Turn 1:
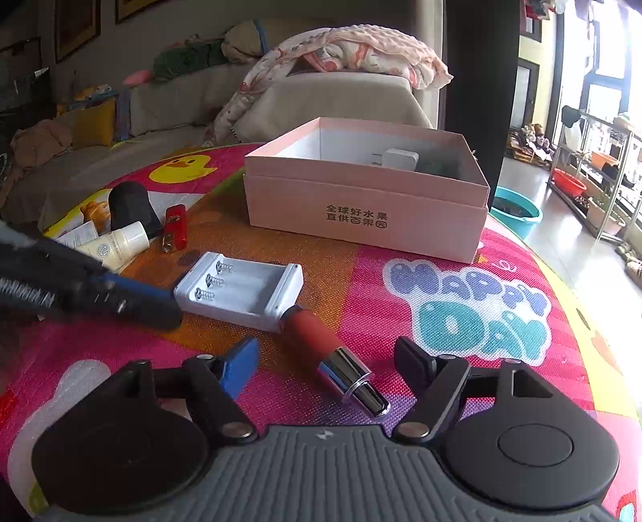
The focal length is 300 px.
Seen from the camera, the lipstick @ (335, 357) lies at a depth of 13.8 centimeters.
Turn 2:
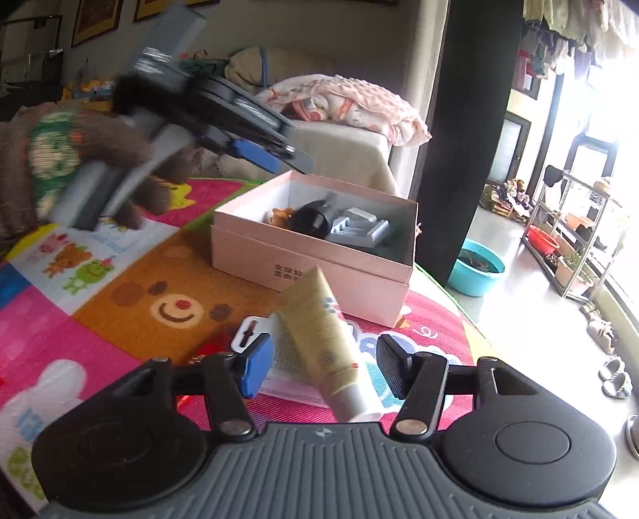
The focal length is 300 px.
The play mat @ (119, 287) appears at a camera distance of 25.5 centimeters.
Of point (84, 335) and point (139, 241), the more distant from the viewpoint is point (139, 241).
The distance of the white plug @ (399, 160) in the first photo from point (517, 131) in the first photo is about 332.5 centimeters.
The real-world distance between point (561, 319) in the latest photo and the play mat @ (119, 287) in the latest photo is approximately 195.7 centimeters.
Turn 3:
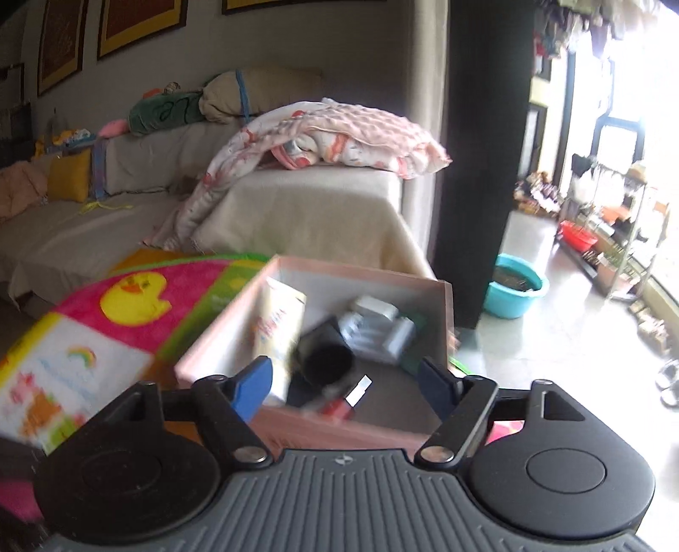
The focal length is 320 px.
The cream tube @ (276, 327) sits 29.2 centimeters from the camera.
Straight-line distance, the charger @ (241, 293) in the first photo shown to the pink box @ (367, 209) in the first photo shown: 11.3 centimeters.
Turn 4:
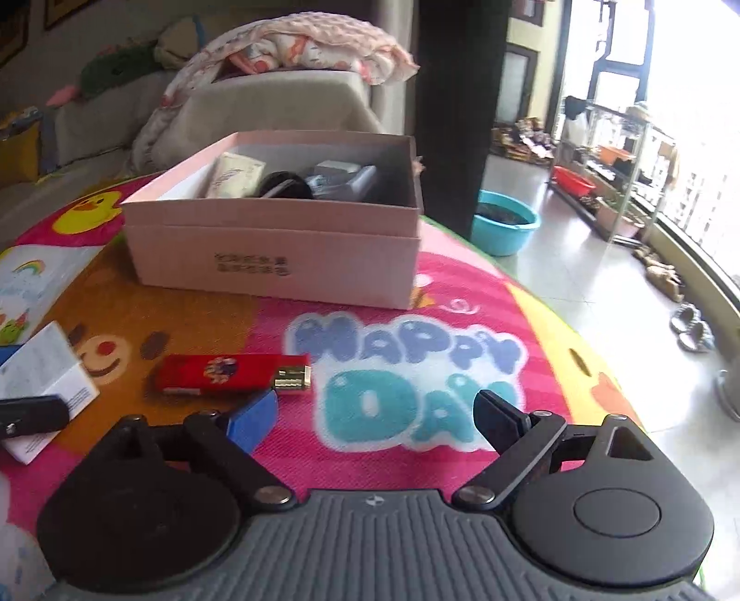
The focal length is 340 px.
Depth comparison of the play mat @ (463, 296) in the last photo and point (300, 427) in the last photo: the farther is the play mat @ (463, 296) in the last photo.
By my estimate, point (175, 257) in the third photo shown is 50.0 centimeters from the camera.
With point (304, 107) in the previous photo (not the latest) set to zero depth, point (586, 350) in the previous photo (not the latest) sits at 59.0 centimeters.
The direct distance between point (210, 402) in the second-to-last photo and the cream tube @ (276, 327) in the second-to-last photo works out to 21.5 centimeters.
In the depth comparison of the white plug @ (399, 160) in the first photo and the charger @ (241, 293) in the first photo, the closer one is the charger.
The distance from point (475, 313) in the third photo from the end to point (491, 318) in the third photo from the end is 9.7 centimeters.
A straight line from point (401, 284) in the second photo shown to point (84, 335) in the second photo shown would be 28.5 centimeters long.
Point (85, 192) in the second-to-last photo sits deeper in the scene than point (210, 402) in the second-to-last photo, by 103.4 centimeters.
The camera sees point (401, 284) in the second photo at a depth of 25.0 centimeters.
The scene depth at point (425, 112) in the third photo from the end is 74.2 centimeters.
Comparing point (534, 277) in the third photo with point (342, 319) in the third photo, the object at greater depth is point (534, 277) in the third photo.
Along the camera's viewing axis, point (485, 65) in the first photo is 69.6 centimeters out.
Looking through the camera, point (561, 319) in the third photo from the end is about 132.4 centimeters away.
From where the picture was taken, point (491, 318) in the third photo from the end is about 125.1 centimeters away.
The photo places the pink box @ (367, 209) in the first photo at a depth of 22.4 centimeters.
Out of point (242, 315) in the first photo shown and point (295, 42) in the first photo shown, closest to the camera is point (242, 315) in the first photo shown.
